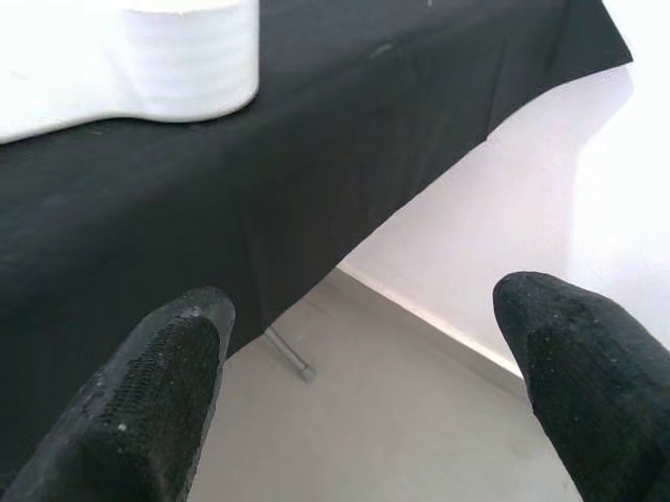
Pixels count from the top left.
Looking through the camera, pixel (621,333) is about 6.7 centimetres away.
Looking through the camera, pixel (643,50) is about 47.1 centimetres away.
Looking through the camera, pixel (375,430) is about 88.9 centimetres away.
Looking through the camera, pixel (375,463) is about 84.2 centimetres away.
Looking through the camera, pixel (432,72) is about 26.5 centimetres away.
